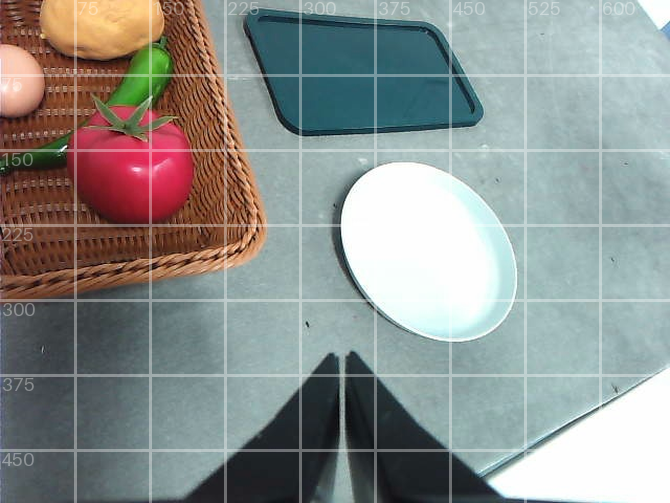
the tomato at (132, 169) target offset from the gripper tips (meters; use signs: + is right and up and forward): -0.132, +0.015, +0.190
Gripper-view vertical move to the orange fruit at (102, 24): up
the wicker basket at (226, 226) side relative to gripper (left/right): left
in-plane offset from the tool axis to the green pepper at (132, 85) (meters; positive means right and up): -0.165, +0.062
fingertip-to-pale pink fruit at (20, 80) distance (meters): 0.346
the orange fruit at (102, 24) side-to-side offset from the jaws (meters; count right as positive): -0.184
